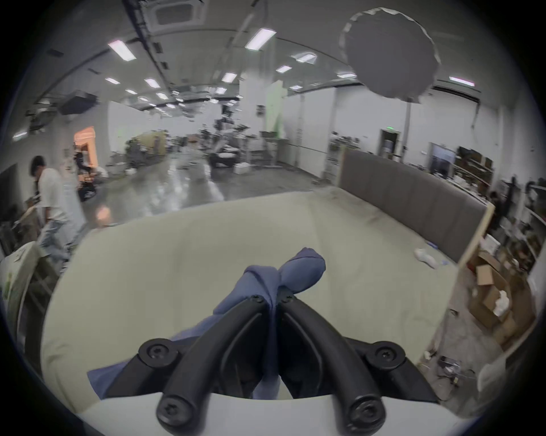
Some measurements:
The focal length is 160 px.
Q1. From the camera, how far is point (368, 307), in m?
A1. 0.389 m

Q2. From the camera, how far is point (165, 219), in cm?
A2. 78.5 cm

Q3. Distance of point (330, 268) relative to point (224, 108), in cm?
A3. 407.1 cm

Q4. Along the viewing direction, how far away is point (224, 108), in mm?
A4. 3143 mm

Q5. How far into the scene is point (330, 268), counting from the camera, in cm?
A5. 53.7 cm

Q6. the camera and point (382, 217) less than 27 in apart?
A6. no

